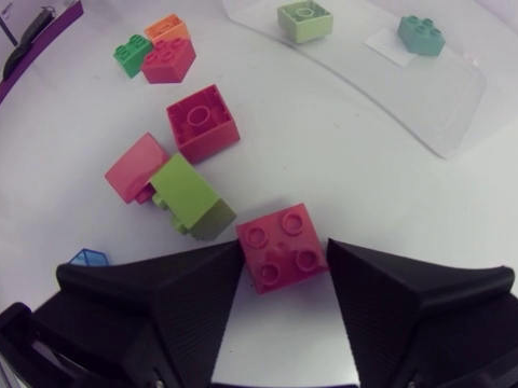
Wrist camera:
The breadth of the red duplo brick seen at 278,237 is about 1.4 in.
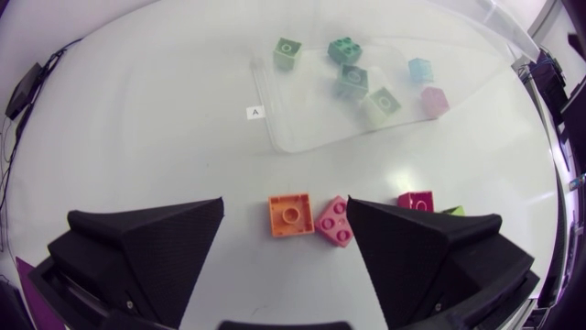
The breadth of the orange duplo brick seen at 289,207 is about 1.2 in.
